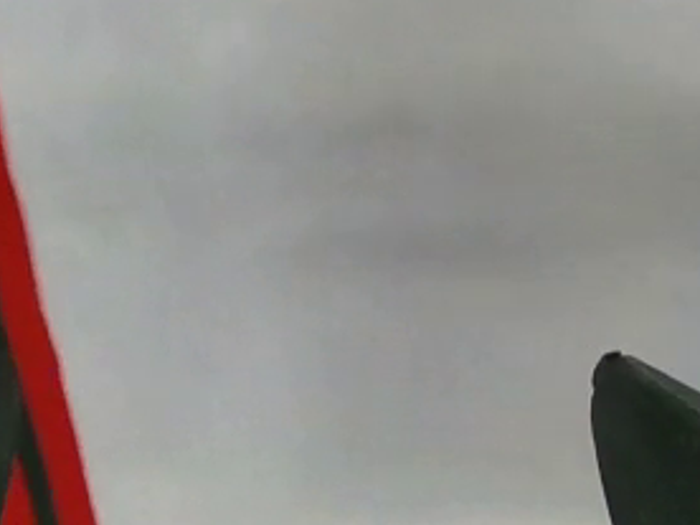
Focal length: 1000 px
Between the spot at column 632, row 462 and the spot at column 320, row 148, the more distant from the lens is the spot at column 320, row 148.
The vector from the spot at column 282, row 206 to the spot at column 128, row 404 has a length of 6 cm.
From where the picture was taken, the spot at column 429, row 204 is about 21 cm away.
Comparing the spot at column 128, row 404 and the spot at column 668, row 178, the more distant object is the spot at column 128, row 404.
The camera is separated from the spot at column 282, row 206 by 21 cm.
